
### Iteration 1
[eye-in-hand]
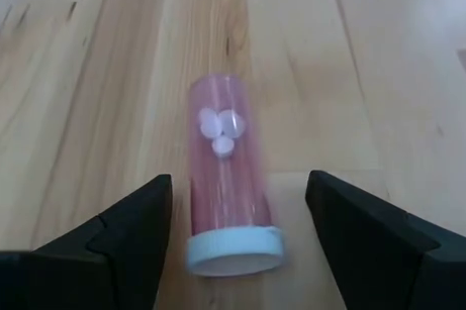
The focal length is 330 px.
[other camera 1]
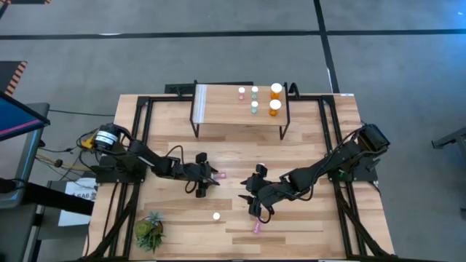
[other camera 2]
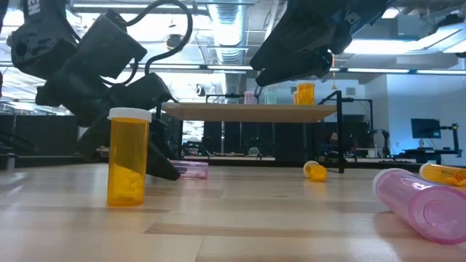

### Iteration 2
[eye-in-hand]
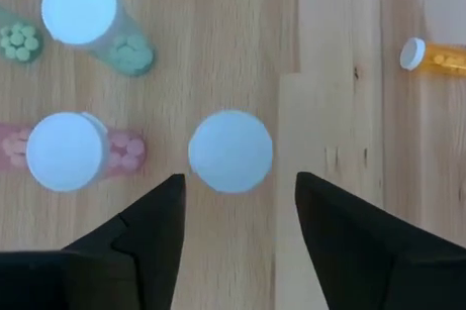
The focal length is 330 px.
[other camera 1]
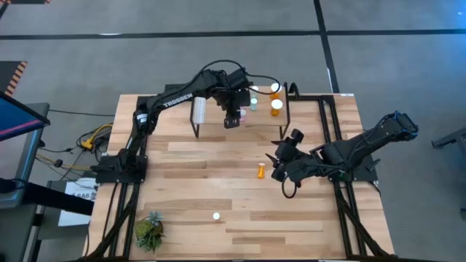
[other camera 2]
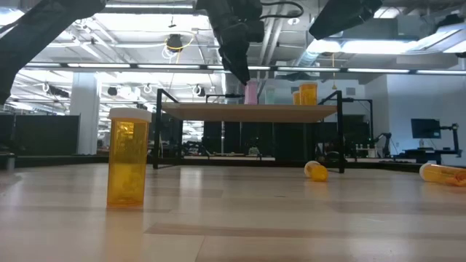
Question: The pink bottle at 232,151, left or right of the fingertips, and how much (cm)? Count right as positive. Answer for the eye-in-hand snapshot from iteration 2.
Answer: -0.3

